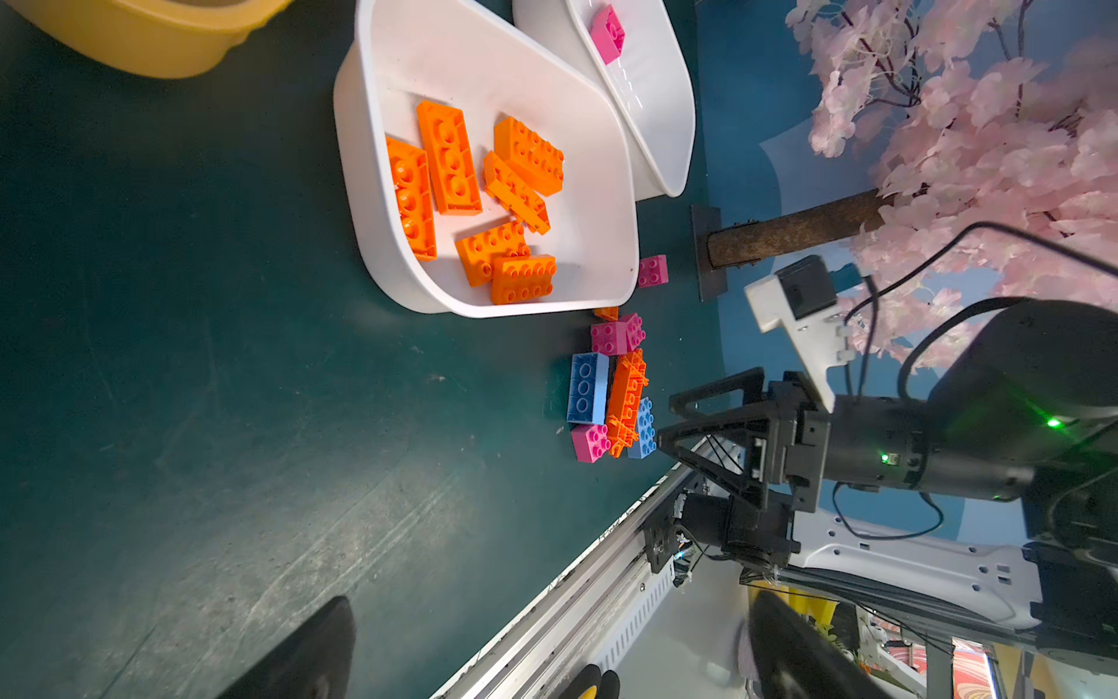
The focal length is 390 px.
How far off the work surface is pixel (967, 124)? 301 millimeters
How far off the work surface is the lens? 238 millimeters
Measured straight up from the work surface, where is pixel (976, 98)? 305 millimeters
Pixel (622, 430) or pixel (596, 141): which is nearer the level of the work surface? pixel (622, 430)
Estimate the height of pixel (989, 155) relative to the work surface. 316 millimeters
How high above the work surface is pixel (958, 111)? 293 millimeters
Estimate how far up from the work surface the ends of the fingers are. 175 millimeters
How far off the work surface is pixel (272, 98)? 0 millimeters
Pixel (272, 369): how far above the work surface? 0 millimeters
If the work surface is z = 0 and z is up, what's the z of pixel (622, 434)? 18 millimeters
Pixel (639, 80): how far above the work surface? 17 millimeters
